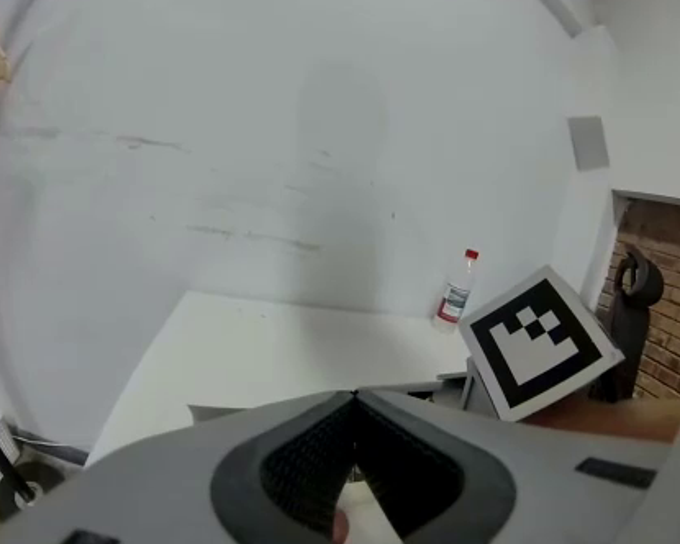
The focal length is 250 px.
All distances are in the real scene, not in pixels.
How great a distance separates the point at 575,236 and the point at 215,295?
1.35 m

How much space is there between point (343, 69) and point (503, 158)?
1.841ft

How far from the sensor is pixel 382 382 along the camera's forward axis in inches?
15.58

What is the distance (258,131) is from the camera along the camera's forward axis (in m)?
0.47

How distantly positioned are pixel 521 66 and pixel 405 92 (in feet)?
1.80

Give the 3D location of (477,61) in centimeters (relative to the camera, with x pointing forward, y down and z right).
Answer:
(53.5, -63.3, 40.6)

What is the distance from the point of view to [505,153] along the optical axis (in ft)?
2.13

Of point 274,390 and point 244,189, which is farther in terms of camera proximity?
point 244,189

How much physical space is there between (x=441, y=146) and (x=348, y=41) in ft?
1.16

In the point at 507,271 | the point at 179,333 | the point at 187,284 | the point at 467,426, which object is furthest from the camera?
the point at 507,271

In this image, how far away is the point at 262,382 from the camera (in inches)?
12.97

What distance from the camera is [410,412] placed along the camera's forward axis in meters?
0.09

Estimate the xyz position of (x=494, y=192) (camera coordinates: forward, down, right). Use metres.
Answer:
(0.676, -0.250, 0.485)

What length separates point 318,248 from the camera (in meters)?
0.57

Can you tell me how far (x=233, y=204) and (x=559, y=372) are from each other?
1.827 feet

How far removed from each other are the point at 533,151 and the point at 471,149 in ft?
1.08

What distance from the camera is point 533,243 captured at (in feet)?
2.62

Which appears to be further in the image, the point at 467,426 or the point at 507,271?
the point at 507,271

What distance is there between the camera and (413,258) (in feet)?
2.15

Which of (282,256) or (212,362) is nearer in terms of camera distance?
(212,362)

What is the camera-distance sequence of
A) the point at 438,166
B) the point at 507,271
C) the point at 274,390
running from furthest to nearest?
1. the point at 507,271
2. the point at 438,166
3. the point at 274,390

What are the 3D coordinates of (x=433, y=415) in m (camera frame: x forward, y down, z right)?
(0.082, 0.054, 0.034)

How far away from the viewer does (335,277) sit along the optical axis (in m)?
0.60
